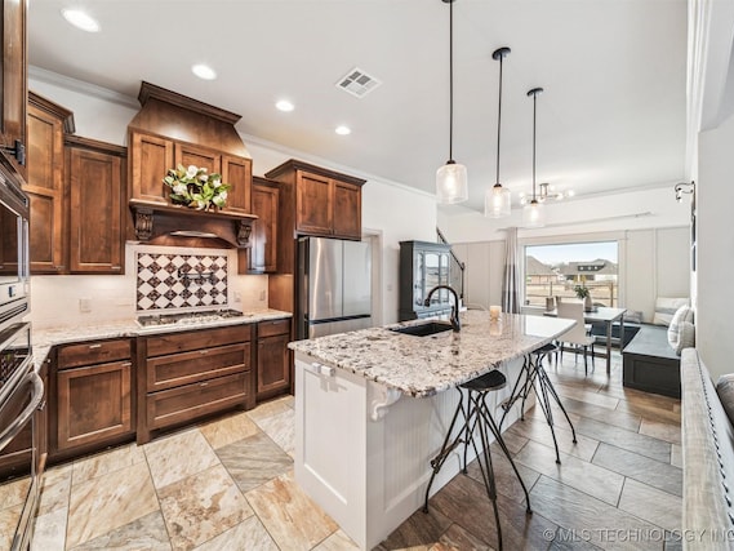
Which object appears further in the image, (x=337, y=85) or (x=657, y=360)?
(x=657, y=360)

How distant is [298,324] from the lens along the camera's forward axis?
3.27 m

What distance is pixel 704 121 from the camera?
7.30 ft

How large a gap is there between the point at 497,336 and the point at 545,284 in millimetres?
5659

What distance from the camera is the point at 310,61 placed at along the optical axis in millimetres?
2315

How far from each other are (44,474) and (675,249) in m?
8.18

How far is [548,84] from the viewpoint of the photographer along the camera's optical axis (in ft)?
8.52

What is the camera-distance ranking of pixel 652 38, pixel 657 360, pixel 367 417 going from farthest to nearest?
pixel 657 360 → pixel 652 38 → pixel 367 417

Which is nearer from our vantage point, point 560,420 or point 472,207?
point 560,420

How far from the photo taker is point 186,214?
9.23 ft

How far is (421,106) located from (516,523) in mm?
3261

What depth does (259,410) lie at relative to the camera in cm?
297

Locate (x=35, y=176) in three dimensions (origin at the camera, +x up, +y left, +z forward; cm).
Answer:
(69, 229, 209)

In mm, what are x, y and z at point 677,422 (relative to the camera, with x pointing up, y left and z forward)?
(-1312, -2773, 2712)

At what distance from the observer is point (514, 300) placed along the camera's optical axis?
6887 millimetres

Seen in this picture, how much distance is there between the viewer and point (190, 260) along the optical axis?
10.3ft

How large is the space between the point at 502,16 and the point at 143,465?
12.5ft

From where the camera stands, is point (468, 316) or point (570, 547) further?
point (468, 316)

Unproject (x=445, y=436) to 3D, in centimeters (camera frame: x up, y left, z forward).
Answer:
(-103, -50, 194)

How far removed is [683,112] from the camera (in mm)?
3050

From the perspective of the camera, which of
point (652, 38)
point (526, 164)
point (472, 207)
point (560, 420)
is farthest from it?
point (472, 207)

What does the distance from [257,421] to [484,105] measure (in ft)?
12.0

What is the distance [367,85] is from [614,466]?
3.47 metres
